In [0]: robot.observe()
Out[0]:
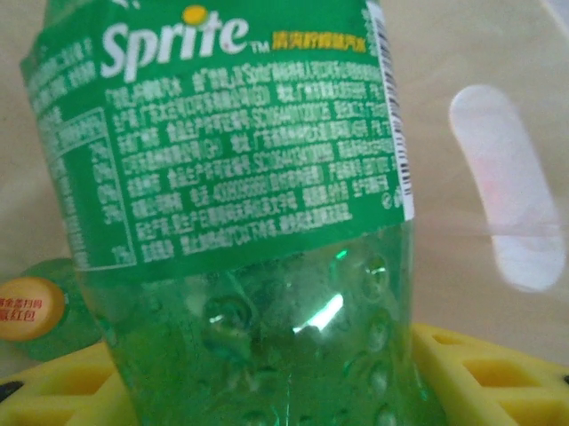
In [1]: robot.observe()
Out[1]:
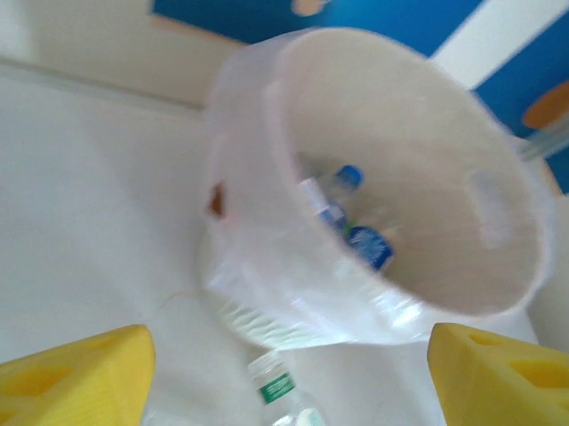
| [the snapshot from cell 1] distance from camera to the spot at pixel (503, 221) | 32.1 centimeters |
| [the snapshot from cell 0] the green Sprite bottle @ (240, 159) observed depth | 5.6 centimeters |
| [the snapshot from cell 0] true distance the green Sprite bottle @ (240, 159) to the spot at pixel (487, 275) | 14.2 centimeters |
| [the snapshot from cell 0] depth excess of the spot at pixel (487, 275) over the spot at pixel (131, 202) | 9.6 centimeters |
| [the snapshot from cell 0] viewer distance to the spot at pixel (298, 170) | 5.8 centimeters |
